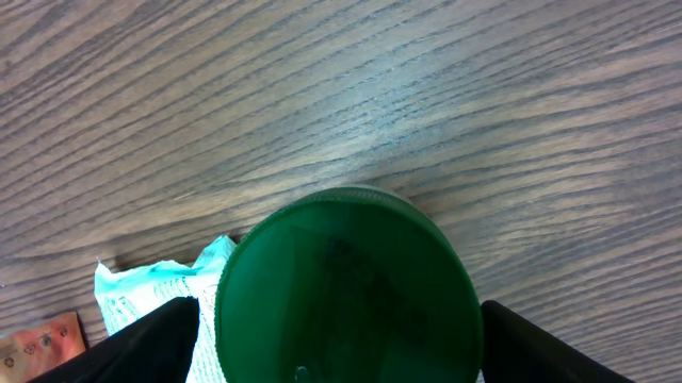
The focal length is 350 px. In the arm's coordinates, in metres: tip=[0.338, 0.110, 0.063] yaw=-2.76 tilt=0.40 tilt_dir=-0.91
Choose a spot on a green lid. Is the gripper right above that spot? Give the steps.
Green lid: pixel (346, 278)
Spot straight below the gripper: (337, 316)
Gap right in the image ~ 0.004 m
Gap up in the image ~ 0.015 m
Image right, in the arm's axes = (cos(yaw), sin(yaw)) = (cos(-2.76), sin(-2.76)) = (-0.928, -0.372)
Image up, in the arm's axes = (-sin(yaw), cos(yaw)) = (0.372, -0.928)
Move = gap right * image right + gap up * image up = 0.004 * (-0.928, -0.372) + 0.015 * (0.372, -0.928) = (0.002, -0.015) m
New position = tip + move = (0.338, 0.110) + (0.002, -0.015) = (0.340, 0.095) m
Distance to move = sqrt(0.002**2 + (-0.015)**2) = 0.015 m
Lined up (within 0.02 m)? 0.015 < 0.02, so yes
